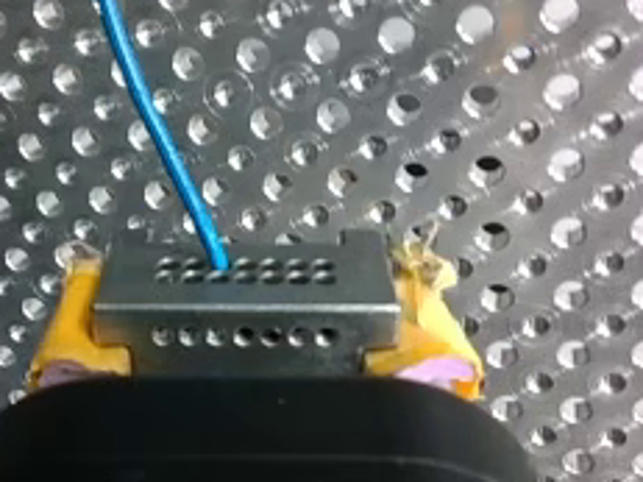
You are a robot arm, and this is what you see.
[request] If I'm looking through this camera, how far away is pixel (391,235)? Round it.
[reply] 0.25 metres
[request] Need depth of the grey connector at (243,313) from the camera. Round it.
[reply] 0.12 metres
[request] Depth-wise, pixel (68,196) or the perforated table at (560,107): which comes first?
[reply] The perforated table at (560,107)
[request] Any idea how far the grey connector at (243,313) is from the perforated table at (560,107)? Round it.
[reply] 0.14 metres
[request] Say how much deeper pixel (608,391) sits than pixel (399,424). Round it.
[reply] 0.18 metres
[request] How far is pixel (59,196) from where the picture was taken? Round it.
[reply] 0.27 metres
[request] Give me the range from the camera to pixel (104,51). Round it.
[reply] 0.24 metres
